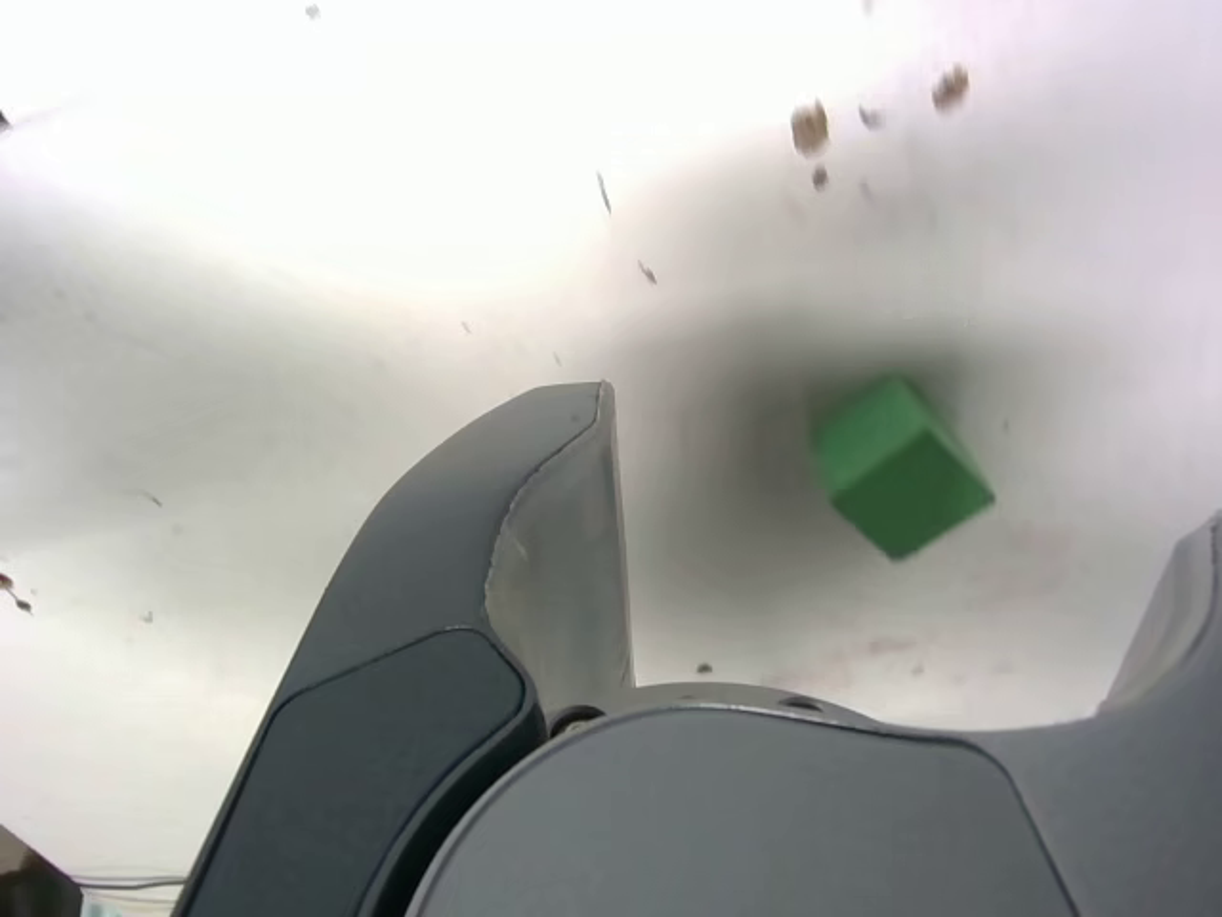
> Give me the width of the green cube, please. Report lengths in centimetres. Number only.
4.2
